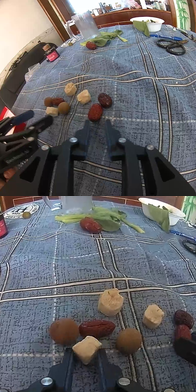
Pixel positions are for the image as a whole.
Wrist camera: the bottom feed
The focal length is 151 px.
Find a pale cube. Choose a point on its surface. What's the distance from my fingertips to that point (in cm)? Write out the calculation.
Where the fingertips would meet: pixel (85, 353), depth ≈ 13.1 cm
Pale cube: pixel (87, 349), depth ≈ 11.3 cm
Forward = object depth − fingertip depth = 11.3 − 13.1 = -1.8 cm
Right of the fingertips ≈ 0.2 cm
Down from the fingertips ≈ -0.8 cm
Straight-line distance = √(forward² + right² + down²) = √((-1.8)² + 0.2² + (-0.8)²) = 2.0 cm
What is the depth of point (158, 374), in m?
0.12
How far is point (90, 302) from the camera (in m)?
0.16
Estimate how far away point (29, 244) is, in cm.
23.5
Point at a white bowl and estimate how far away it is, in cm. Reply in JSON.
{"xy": [175, 219], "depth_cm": 30.4}
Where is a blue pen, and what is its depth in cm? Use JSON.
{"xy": [187, 236], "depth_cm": 29.7}
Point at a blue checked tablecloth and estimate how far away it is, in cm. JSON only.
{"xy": [28, 276], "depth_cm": 18.4}
